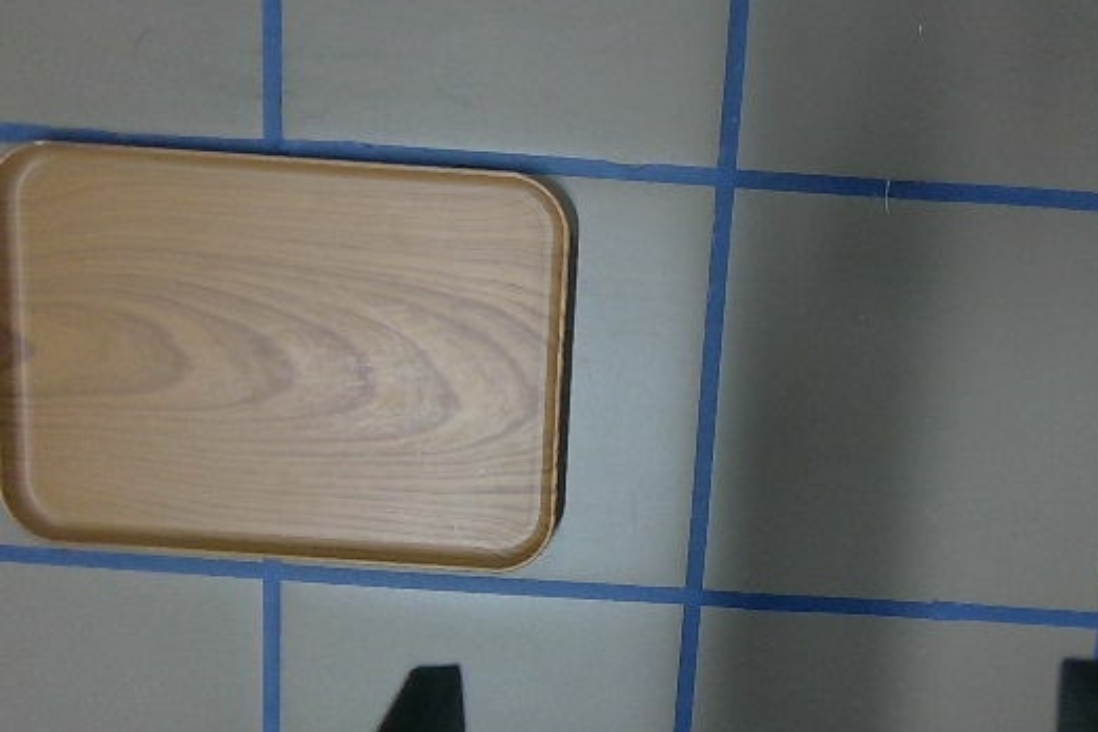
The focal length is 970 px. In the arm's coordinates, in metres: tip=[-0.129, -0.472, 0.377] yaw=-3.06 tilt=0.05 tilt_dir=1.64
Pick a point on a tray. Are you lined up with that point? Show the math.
Tray: at (274, 354)
Spot straight below the gripper: (702, 335)
Error right in the picture ≈ -0.235 m
Error up in the picture ≈ -0.008 m
Picture right, in the arm's axes = (cos(yaw), sin(yaw)) = (cos(-3.06), sin(-3.06)) = (-0.997, -0.082)
Picture up, in the arm's axes = (-sin(yaw), cos(yaw)) = (0.082, -0.997)
Move = error right × picture right + error up × picture up = -0.235 × (-0.997, -0.082) + (-0.008) × (0.082, -0.997) = (0.234, 0.027) m
Target = tip + move = (-0.129, -0.472) + (0.234, 0.027) = (0.105, -0.445) m
Distance to move = √(0.234² + 0.027²) = 0.236 m
Lined up (within 0.02 m)? 0.236 ≥ 0.02, so no
